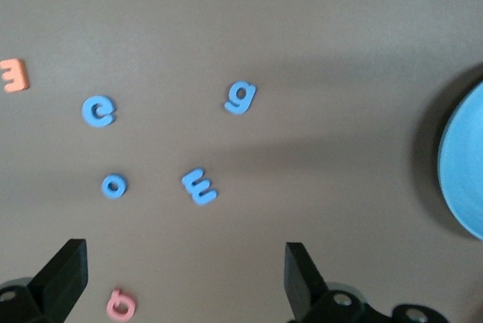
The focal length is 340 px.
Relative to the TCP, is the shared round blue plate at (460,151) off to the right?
Yes
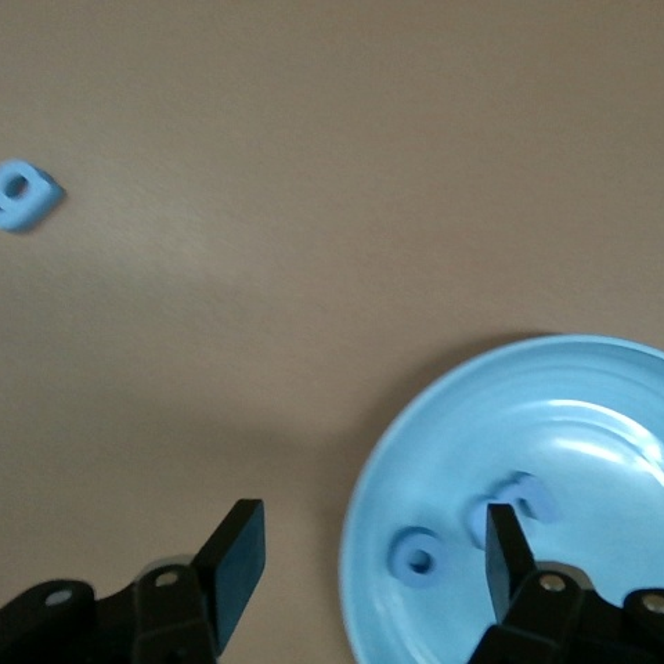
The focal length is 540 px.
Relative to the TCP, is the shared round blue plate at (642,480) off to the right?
Yes
